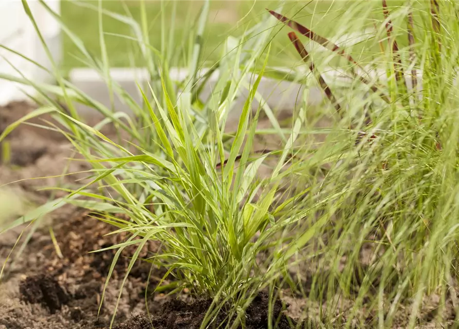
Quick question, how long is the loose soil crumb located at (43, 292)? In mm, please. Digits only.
63
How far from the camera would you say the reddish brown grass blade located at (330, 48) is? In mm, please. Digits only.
841
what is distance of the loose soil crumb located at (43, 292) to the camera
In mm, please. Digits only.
989
